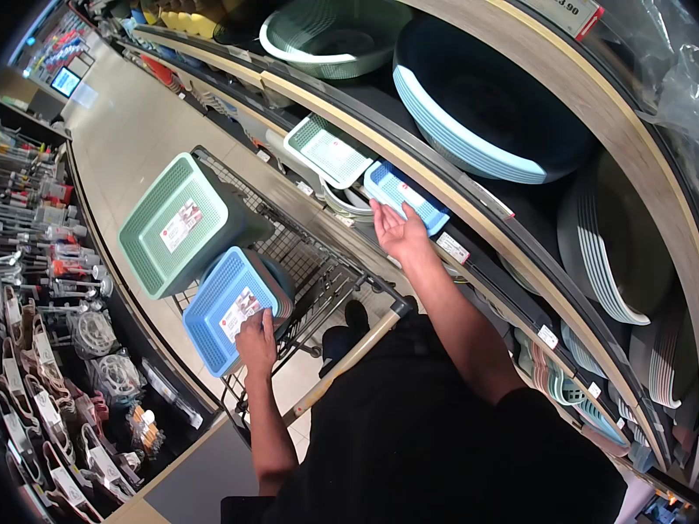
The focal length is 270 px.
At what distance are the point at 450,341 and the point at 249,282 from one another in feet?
1.53

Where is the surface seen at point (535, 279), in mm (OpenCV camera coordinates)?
(305, 28, 365)

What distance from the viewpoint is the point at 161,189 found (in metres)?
0.54

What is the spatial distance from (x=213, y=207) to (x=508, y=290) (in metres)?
0.81

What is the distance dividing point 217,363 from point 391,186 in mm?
607

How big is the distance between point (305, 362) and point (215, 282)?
2.677ft

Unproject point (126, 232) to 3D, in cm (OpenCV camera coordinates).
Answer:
(-59.6, -7.9, 52.7)

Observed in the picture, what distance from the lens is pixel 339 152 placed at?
27.87 inches

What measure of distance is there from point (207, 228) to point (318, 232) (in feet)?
2.94

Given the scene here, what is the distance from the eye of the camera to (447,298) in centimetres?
39.4

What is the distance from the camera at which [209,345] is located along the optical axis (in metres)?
0.60

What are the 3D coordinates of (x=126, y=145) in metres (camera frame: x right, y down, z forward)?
(-1.998, -1.028, 1.583)

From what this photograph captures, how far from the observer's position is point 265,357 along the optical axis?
1.551 feet

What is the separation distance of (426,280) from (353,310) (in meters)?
0.99

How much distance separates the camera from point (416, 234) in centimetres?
45.1

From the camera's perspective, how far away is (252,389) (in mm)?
446

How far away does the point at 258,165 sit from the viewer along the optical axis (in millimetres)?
1466

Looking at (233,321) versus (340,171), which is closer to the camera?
(233,321)

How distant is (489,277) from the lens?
26.28 inches
